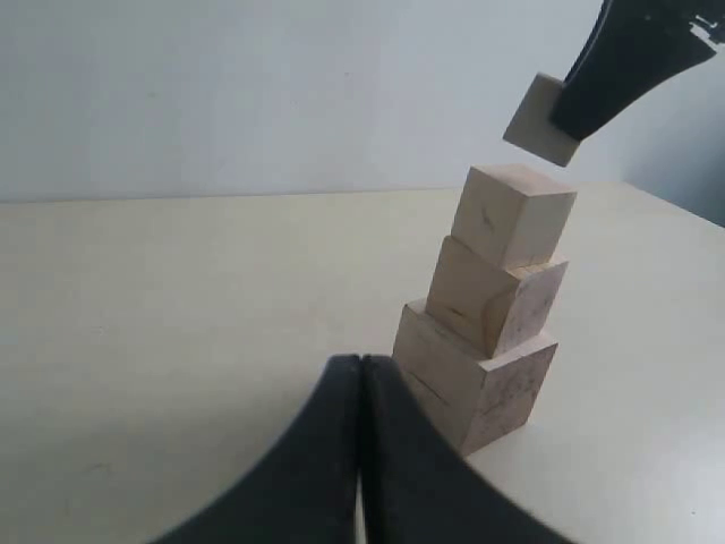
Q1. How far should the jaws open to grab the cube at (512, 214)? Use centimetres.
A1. 6.6

